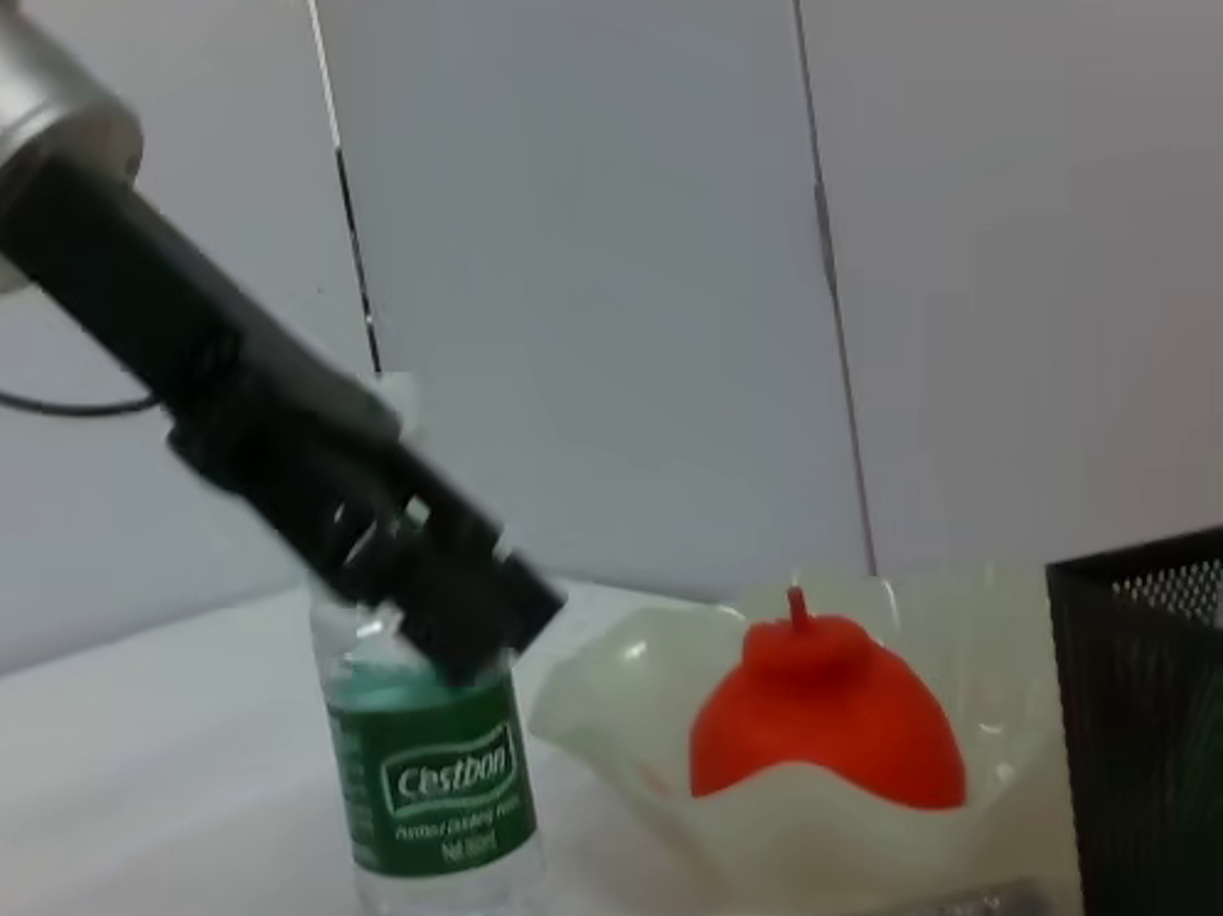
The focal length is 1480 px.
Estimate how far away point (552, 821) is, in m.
0.549
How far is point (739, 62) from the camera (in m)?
0.694
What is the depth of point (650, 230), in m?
0.769
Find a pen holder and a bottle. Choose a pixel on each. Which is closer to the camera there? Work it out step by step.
Pen holder: pixel (1138, 626), depth ≈ 34.2 cm
Bottle: pixel (444, 831), depth ≈ 44.2 cm
Compare the depths: 34.2 < 44.2
Closer to the camera: pen holder
